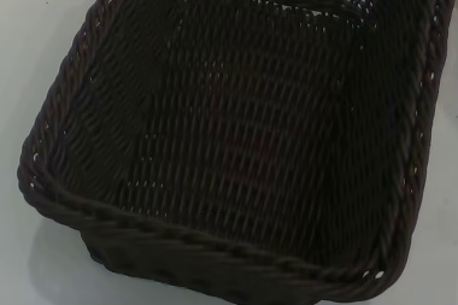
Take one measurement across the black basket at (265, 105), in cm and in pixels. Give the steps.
Real span ≈ 20.5 cm
Edges: (64, 59), (431, 120)
Apparent span = √((431 - 64)² + (120 - 59)²) = 372 px
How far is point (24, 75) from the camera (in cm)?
56.3
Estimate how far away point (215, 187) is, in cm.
48.4
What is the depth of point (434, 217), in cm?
48.8
